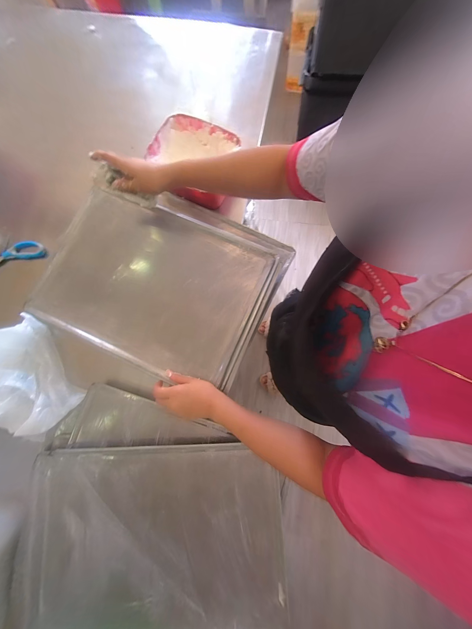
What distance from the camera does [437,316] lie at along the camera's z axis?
0.456 feet

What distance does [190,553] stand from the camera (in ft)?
1.314

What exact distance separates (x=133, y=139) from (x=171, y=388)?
65.2cm

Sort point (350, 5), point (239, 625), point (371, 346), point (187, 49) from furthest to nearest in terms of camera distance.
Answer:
point (350, 5) → point (187, 49) → point (239, 625) → point (371, 346)

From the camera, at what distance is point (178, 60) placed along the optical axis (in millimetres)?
601

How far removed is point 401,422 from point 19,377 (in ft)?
2.124

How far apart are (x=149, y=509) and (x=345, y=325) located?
1.684ft

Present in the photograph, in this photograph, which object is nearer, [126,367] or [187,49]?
[126,367]

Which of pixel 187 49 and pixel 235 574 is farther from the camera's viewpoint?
pixel 187 49

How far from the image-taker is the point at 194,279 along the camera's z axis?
466 mm

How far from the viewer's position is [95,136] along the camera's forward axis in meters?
0.576

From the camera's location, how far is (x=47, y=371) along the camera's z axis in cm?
46.4

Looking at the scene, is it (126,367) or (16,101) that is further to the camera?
(16,101)

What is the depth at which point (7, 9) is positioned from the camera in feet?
2.130

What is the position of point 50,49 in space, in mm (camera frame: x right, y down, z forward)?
(-538, -769, 610)

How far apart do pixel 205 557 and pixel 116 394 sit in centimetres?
35.2

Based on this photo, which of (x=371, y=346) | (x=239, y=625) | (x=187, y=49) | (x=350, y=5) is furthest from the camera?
(x=350, y=5)

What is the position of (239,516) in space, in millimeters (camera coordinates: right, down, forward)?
(6, 386, 402)

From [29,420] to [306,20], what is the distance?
7.600ft

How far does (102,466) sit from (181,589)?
26.2 centimetres

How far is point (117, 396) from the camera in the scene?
0.446 metres

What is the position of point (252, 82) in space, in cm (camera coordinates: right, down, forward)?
(4.5, -64.2, 58.1)

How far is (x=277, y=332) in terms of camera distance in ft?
1.541
